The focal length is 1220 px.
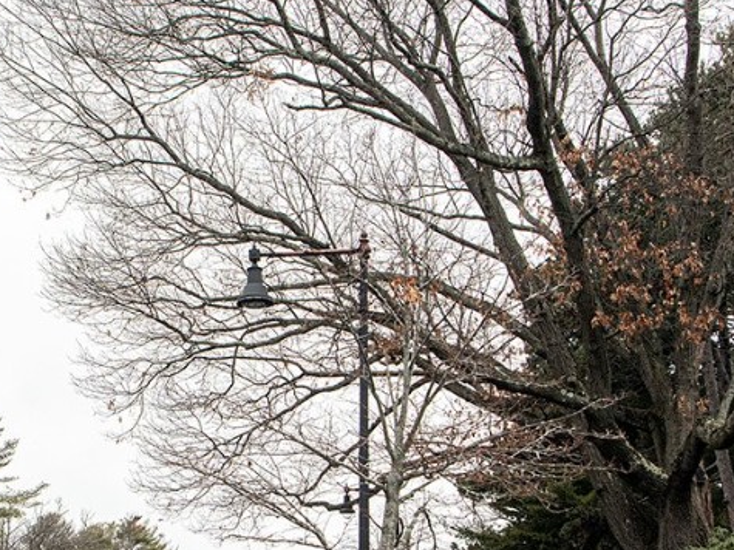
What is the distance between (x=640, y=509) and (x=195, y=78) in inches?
411

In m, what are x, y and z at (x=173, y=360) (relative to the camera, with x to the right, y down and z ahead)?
(-3.10, 1.37, 19.32)

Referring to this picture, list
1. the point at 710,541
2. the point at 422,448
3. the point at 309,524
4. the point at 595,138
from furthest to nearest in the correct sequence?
the point at 595,138, the point at 710,541, the point at 422,448, the point at 309,524

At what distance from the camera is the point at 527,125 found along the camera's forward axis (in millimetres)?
18881

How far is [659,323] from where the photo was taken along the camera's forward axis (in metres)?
18.1

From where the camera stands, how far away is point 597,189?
19862 millimetres

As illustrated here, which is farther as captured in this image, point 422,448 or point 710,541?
point 710,541

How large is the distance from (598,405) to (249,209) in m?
6.29

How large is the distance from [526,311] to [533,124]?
357 centimetres

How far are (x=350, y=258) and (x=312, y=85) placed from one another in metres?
5.45

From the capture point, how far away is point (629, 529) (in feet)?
69.4

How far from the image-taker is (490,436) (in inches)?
476

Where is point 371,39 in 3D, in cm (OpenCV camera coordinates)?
(3, -375, 2004)

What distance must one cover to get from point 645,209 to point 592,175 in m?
3.36

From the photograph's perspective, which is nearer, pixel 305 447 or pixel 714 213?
pixel 305 447

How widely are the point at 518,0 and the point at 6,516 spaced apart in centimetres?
5724

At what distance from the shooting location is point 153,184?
2031 centimetres

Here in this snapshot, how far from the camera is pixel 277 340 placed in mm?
19210

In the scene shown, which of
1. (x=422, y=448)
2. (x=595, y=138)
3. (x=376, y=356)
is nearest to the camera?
(x=422, y=448)

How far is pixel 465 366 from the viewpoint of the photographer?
11.2 meters

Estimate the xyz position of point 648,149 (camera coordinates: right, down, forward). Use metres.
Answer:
(4.24, -1.88, 19.37)

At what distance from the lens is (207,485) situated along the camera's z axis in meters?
11.1
